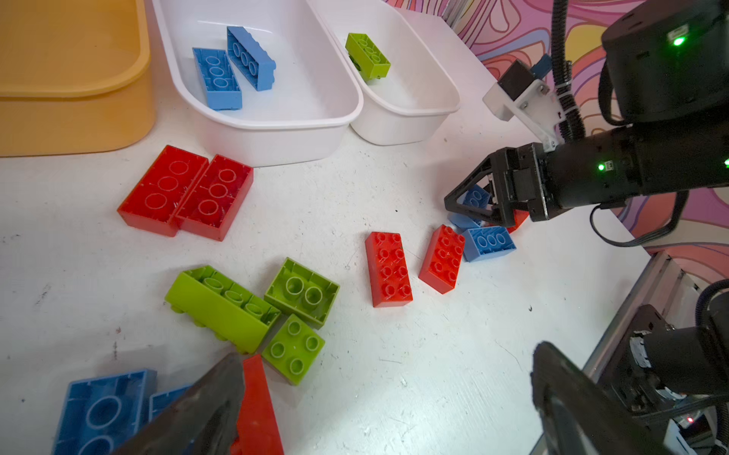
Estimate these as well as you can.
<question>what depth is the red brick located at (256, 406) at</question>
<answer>14.5 cm</answer>
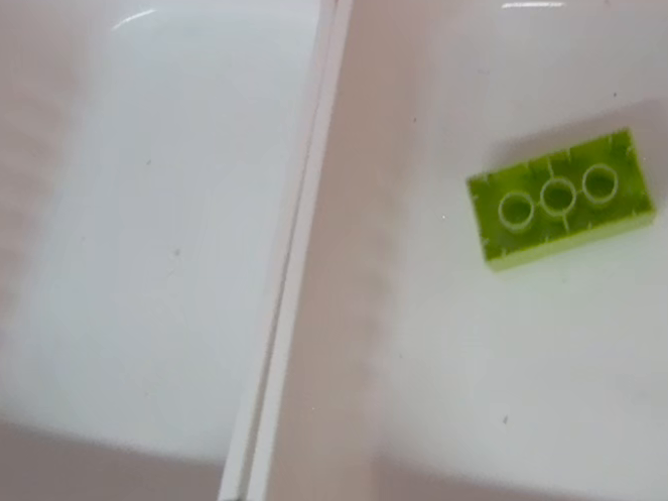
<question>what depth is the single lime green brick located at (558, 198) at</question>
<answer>23.7 cm</answer>
